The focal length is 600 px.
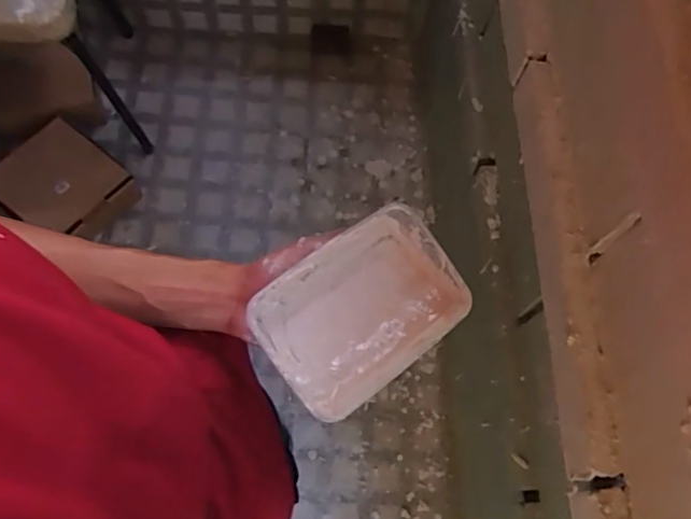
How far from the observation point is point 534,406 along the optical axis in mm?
972

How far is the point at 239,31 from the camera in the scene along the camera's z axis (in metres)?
1.837

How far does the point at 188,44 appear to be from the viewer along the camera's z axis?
183.8 cm

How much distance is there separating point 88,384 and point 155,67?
1616 mm

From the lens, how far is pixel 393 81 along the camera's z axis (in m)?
1.887

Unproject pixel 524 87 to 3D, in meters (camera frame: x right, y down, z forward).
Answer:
(0.276, -0.259, 0.924)

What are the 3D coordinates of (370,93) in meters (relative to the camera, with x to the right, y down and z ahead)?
(0.083, -0.491, 1.851)

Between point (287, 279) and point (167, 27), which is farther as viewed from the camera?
point (167, 27)

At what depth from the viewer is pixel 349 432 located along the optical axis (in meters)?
1.513

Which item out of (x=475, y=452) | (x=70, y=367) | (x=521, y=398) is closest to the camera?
(x=70, y=367)

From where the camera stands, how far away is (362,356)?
0.499 m

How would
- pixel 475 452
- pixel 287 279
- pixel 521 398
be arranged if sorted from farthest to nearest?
1. pixel 475 452
2. pixel 521 398
3. pixel 287 279

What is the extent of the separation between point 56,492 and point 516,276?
0.867 meters

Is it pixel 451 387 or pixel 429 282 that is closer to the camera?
pixel 429 282

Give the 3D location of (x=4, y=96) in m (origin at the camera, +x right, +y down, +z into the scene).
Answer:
(-0.814, -0.387, 1.584)

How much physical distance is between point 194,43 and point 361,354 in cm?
157.0

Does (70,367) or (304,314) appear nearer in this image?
(70,367)

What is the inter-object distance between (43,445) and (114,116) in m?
1.552

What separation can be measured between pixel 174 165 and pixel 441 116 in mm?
787

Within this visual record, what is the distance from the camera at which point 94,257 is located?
47.6cm

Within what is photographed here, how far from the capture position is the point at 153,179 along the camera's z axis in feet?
5.474

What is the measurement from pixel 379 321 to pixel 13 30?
1087 mm

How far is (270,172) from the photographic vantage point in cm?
172.1
